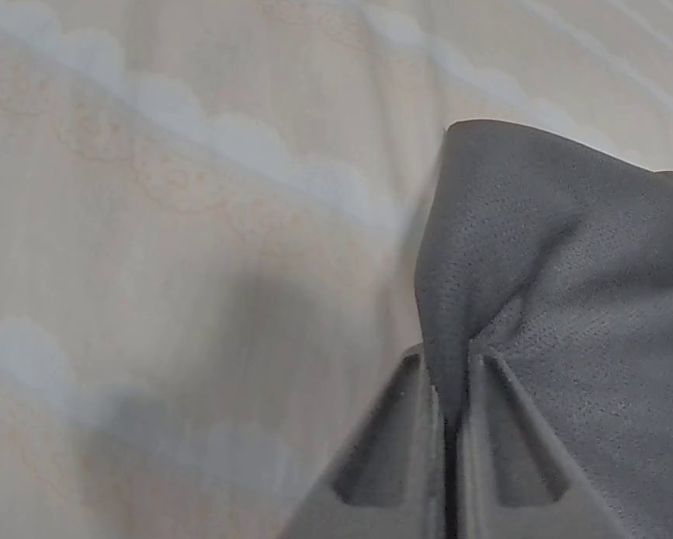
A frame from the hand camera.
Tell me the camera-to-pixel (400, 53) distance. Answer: Approx. 13.7 centimetres.
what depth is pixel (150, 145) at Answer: Approx. 11.1 centimetres.
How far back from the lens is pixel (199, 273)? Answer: Approx. 10.8 centimetres.
